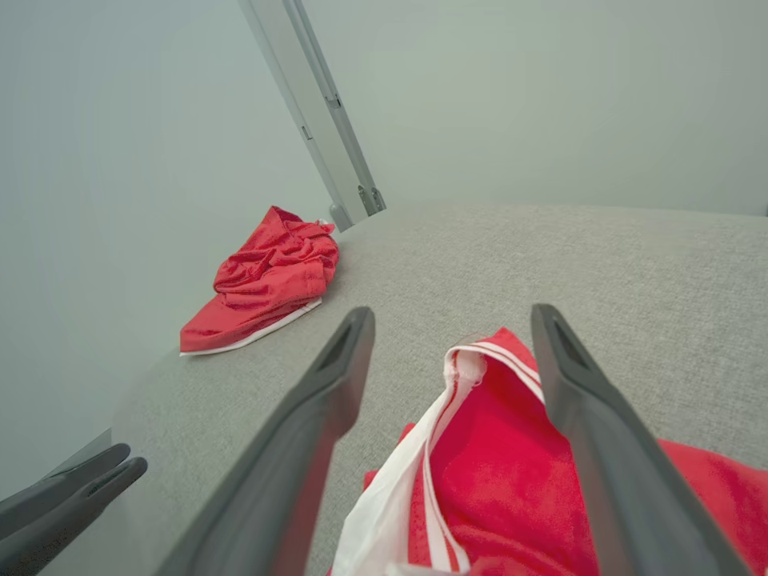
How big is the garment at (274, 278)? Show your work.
True span ≈ 19.6 cm
Endpoints: (210, 353), (323, 223)
Apparent span = √((323 − 210)² + (353 − 223)²) = 172 px
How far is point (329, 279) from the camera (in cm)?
41.6
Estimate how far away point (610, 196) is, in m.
0.716
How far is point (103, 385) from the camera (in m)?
0.820
